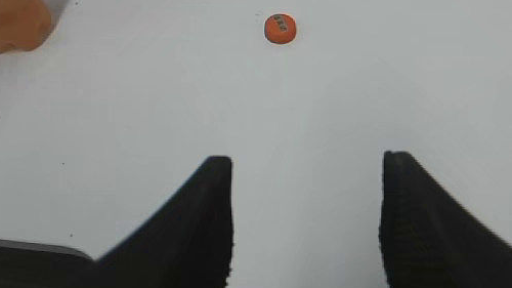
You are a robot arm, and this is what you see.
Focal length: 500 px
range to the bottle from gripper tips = 0.403m.
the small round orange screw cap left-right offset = Left: 0.023m.
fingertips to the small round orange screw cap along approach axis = 0.345m.
